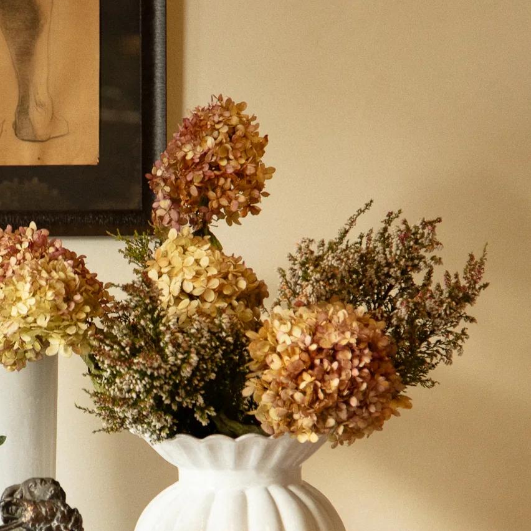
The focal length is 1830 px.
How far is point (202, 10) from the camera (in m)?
2.200
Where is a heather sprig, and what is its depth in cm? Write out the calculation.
Pixel: (392, 287)
Edge pixels: (298, 244), (472, 321)
Span in pixels = √((472 - 298)² + (321 - 244)²) = 190 px
Actual span ≈ 18.7 cm
Distance from the camera = focal length × actual span / span in pixels = 1830 × 18.7 / 190 = 180.1 cm
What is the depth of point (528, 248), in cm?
221.5
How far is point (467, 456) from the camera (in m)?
2.235
